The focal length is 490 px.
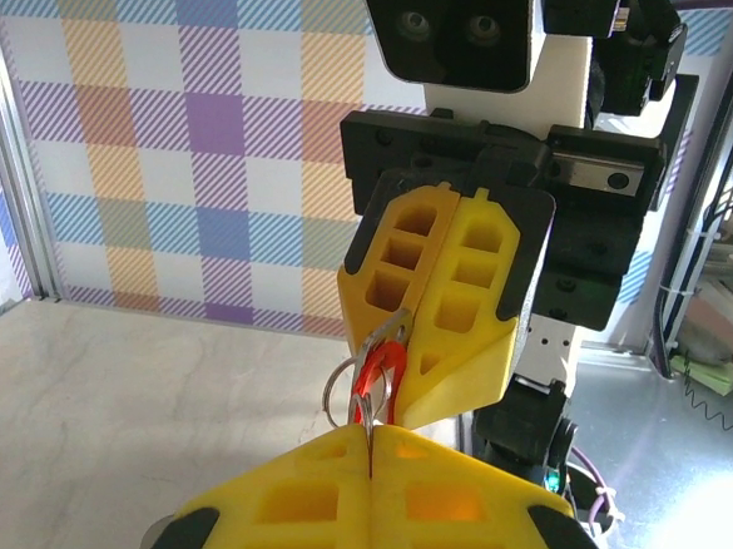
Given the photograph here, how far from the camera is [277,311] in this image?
0.855 meters

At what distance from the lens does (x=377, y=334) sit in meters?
0.118

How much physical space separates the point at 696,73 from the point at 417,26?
64.2 centimetres

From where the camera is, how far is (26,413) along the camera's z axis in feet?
1.921

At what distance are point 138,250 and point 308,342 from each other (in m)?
0.352

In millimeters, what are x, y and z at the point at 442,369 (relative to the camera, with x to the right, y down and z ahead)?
(19, 23, 120)

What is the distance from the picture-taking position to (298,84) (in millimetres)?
687

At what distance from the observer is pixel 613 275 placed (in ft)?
0.548

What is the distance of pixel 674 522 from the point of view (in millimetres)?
500

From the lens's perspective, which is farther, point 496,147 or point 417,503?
point 496,147

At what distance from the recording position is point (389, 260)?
142 millimetres

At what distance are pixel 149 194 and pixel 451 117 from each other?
734mm

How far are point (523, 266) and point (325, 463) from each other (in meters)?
0.077

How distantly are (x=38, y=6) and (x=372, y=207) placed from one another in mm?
805

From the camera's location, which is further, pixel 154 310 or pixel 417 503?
pixel 154 310

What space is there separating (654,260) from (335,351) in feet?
1.583

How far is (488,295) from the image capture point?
0.414 ft

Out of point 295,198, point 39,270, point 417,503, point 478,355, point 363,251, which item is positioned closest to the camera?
point 417,503

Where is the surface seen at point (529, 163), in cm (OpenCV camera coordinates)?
(4.8, -3.3, 14.4)

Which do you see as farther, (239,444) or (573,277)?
(239,444)

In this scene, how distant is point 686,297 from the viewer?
69.8 cm

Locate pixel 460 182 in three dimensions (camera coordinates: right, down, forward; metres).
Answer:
(0.028, -0.028, 0.148)

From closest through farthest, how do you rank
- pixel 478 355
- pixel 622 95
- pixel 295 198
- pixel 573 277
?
pixel 478 355 < pixel 573 277 < pixel 622 95 < pixel 295 198
